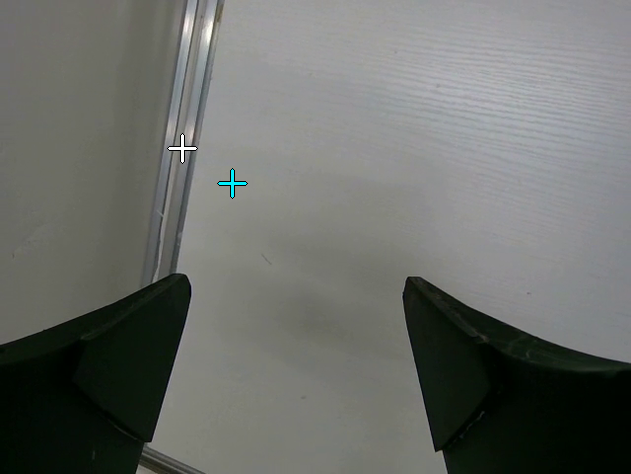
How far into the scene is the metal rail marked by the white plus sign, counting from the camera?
365 mm
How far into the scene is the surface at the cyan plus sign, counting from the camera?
353 mm
